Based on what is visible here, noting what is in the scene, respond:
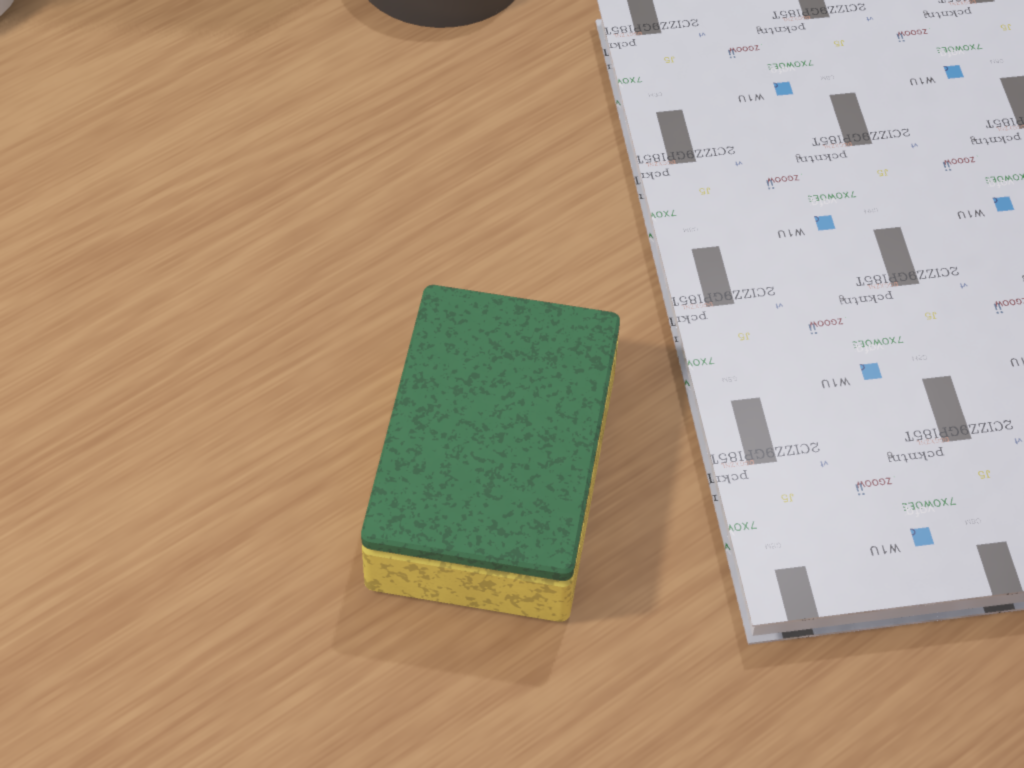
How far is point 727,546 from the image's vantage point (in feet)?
1.96

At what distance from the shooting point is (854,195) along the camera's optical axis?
664 millimetres

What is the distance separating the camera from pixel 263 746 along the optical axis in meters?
0.56

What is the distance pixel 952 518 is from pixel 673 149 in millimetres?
157

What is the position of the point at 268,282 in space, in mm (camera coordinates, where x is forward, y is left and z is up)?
(653, 76, 32)

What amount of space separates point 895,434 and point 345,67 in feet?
0.75

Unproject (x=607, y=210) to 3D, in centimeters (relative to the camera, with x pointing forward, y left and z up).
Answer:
(67.3, -3.1, 5.6)

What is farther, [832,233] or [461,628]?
[832,233]

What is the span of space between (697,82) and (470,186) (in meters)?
0.08

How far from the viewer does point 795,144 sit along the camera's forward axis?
676mm

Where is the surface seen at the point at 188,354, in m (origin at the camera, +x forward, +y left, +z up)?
(0.636, 0.098, 0.009)

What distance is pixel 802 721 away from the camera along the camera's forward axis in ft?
1.86

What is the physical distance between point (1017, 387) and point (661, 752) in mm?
159

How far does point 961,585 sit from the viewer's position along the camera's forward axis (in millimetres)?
581

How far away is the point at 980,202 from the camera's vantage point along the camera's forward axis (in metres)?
0.66

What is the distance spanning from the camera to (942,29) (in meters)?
0.71

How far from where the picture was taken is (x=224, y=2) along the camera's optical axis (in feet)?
2.38

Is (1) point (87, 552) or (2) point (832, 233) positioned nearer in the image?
(1) point (87, 552)

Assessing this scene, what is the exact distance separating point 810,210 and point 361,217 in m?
0.14

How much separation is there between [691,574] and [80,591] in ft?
0.57
